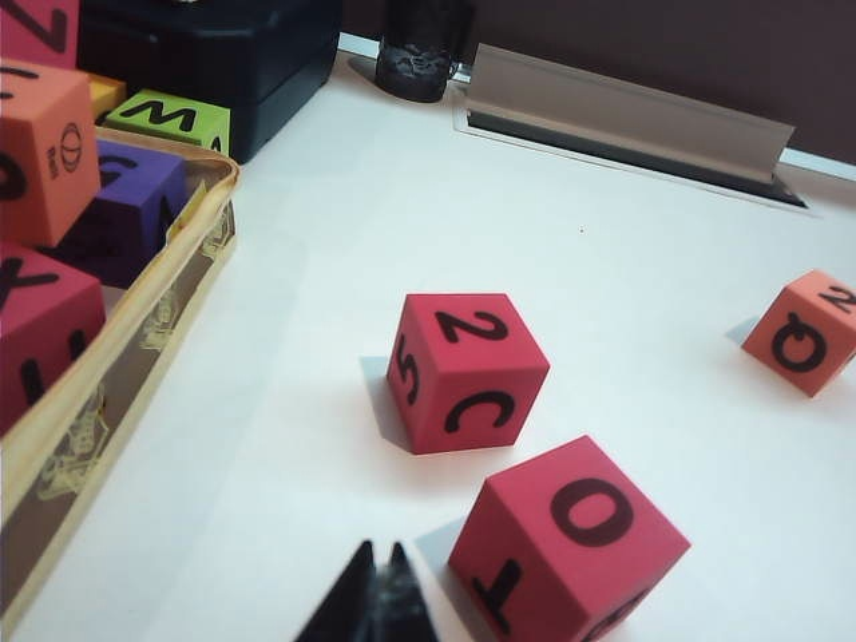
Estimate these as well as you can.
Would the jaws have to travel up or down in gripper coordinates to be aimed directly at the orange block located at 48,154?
up
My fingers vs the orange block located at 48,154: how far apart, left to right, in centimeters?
left: 13.2
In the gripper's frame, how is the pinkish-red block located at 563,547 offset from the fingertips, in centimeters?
right: 4.6, down: 7.0, forward: 6.5
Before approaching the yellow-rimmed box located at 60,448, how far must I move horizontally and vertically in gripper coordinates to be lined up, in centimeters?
left: 11.2, down: 5.0
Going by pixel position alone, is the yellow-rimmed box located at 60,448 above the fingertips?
yes
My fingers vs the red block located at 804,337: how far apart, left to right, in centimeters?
right: 22.7
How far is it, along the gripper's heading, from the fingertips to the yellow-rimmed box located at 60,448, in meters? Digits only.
0.084
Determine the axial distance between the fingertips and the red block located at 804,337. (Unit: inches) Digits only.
10.0
